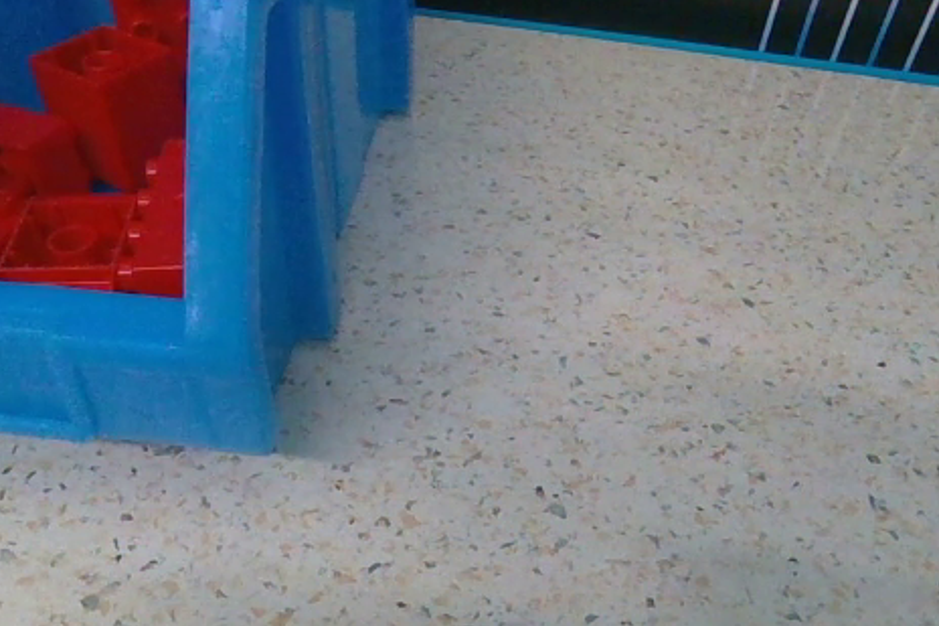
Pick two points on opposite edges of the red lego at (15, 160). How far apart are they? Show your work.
True span ~ 2.6 cm
Edge pixels: (12, 189), (23, 109)
Span in the image = sqrt((23 - 12)**2 + (189 - 109)**2) = 81 px
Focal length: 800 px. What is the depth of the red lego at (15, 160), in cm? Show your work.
Distance = focal length * true span / span in the image = 800 * 2.6 / 81 = 25.7 cm
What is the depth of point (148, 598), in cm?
17.8
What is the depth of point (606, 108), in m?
0.339
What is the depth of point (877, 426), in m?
0.224
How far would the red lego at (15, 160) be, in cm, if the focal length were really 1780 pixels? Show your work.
Distance = focal length * true span / span in the image = 1780 * 2.6 / 81 = 57.1 cm
